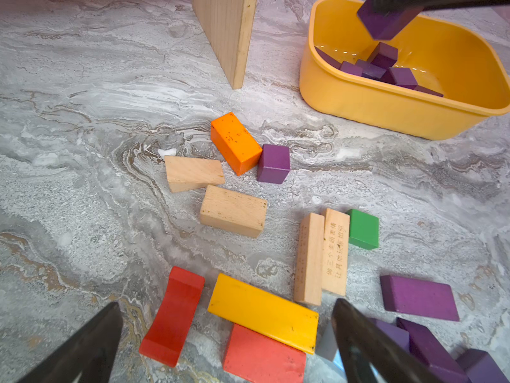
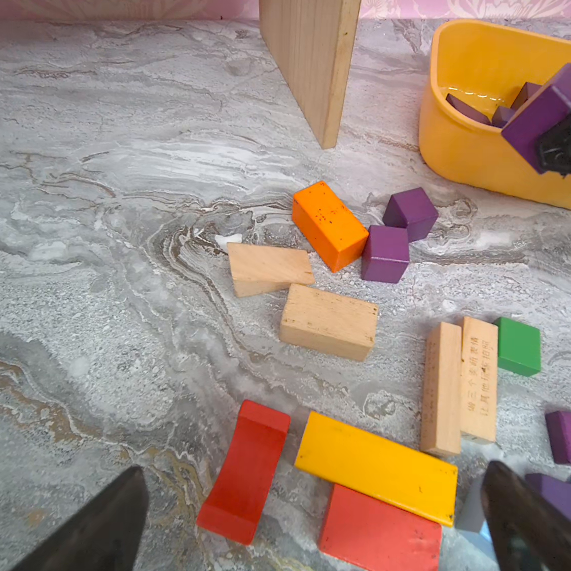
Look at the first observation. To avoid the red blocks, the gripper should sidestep right.
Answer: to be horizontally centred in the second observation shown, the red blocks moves left.
